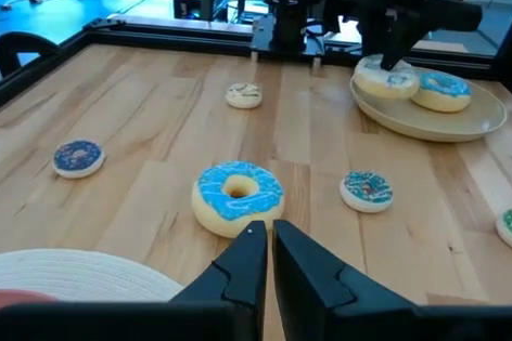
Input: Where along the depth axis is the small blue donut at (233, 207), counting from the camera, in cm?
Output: Around 29.1cm.
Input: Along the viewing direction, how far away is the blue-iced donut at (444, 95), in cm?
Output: Around 46.3cm.
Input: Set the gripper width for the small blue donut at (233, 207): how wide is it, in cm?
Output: Around 6.9cm.
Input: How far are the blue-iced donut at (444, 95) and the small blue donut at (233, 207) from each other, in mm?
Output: Around 352mm.
